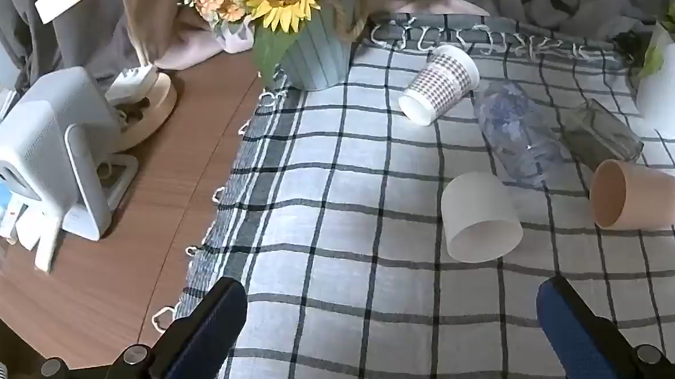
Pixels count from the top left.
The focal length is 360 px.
Q1. Compared to the checked cloth at [372, 341], does the pink cup at [639, 203] lie to the left or the right in this wrist-camera image?
A1. Right

Q2. If the robot picked up the white cup at [480, 216] and carried it to the sunflower pot at [314, 51], would that object end up farther from the camera or closer to it than where it started?
A2. Farther

Q3. Is the width of the patterned paper cup at [440, 83] over 9 cm? Reply YES or NO.
A3. NO

Q4. Assuming the pink cup at [639, 203] stays put, should the checked cloth at [372, 341] be carried down or up in the picture to reach it?
A4. Up

Q5. In this photo, which way must the patterned paper cup at [440, 83] travel vertically to reach the white cup at [480, 216]: up or down?
A5. Down

Q6. Going by the image alone, is the sunflower pot at [314, 51] on the right or the left of the white cup at [480, 216]?
A6. Left

Q7. In the image, does the sunflower pot at [314, 51] appear up or down from the checked cloth at [372, 341]?
A7. Up

Q8. If someone dragged the sunflower pot at [314, 51] to the checked cloth at [372, 341], would that drag bring the object closer to the camera or farther from it?
A8. Closer

